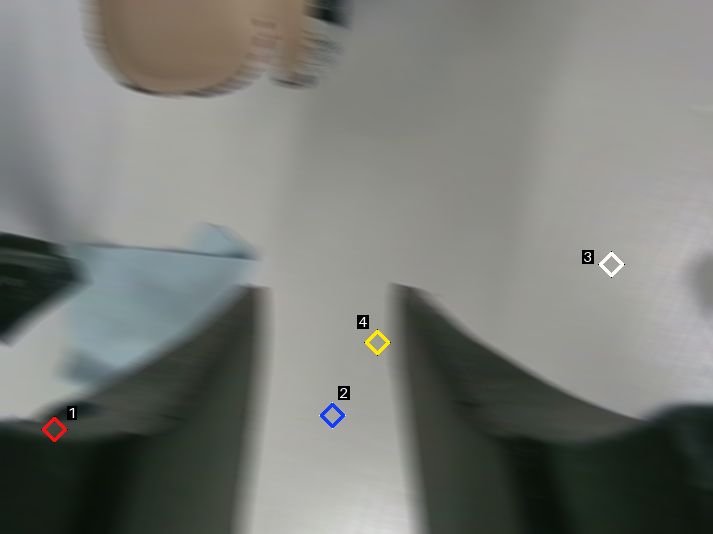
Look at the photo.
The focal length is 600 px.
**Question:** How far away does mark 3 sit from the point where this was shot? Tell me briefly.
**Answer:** Approximately 19.7 centimetres.

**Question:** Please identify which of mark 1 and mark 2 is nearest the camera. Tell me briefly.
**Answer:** Should be mark 1.

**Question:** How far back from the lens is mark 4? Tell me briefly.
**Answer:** 23.3 centimetres or so.

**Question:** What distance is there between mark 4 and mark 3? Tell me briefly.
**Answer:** I get 8.8 centimetres.

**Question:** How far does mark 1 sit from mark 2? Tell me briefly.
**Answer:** They're about 19.1 centimetres apart.

